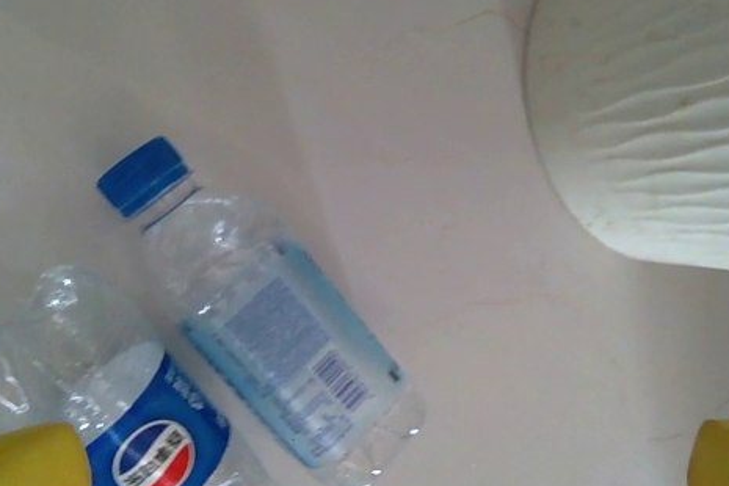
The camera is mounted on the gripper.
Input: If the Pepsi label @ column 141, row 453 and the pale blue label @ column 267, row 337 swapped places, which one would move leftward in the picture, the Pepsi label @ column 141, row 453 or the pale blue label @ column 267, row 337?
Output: The pale blue label
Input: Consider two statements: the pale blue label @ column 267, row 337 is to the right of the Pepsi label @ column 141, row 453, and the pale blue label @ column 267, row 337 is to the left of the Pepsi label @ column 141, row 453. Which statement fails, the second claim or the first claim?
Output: The second claim
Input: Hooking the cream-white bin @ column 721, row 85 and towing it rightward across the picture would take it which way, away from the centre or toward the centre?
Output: Away from the centre
